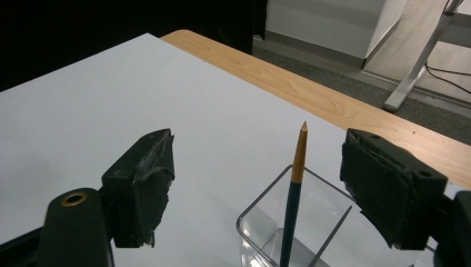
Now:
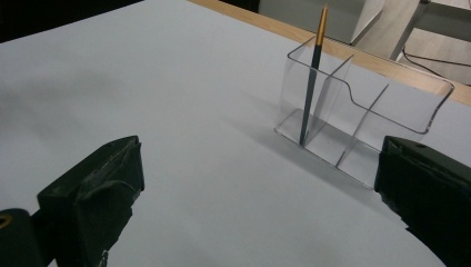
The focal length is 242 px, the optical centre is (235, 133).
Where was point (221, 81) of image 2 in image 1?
[186, 173]
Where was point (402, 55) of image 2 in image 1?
[425, 69]
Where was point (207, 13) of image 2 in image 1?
[187, 61]
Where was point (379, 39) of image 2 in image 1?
[397, 51]
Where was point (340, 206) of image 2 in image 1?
out of view
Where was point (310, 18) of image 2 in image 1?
[320, 32]
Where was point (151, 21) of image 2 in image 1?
[121, 75]
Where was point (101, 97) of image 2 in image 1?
[30, 202]
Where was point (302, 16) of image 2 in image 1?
[312, 30]
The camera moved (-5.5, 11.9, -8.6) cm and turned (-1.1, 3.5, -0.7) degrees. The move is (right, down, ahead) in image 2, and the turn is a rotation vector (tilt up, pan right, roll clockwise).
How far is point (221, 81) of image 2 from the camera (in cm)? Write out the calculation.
Same point in image 1: (186, 173)
Lens distortion: small
Without the rotation = (186, 173) rotated by (1.1, -3.5, 0.7) degrees = (170, 168)
Parallax in y = 168 - 81 = 87 px
Pixels from centre = 168 - 133 = 35 px
Depth = (focal length * move down - pixels from centre * move ahead) / parallax = (242 * 11.9 - 35 * (-8.6)) / 87 = (2879.8 - (-301)) / 87 = 3180.8 / 87 = 36.6 cm
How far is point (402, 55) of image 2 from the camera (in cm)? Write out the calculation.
Same point in image 1: (425, 69)
Lens distortion: small
Without the rotation = (425, 69) rotated by (1.1, -3.5, 0.7) degrees = (404, 69)
Parallax in y = 69 - 55 = 14 px
Pixels from centre = 69 - 133 = -64 px
Depth = (focal length * move down - pixels from centre * move ahead) / parallax = (242 * 11.9 - (-64) * (-8.6)) / 14 = (2879.8 - 550.4) / 14 = 2329.4 / 14 = 166.4 cm
